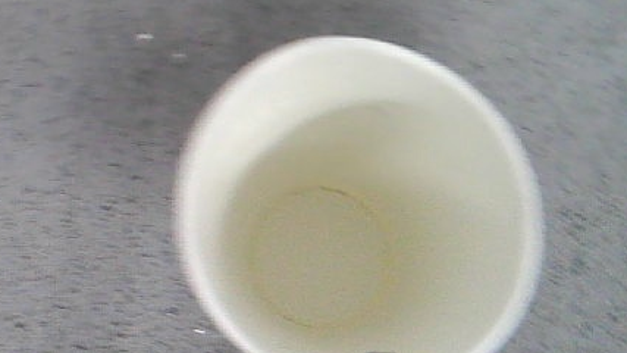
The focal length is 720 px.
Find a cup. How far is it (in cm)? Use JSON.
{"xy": [357, 215], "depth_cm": 31.1}
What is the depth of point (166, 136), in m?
0.32
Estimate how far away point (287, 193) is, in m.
0.31
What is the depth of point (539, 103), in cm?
31.5
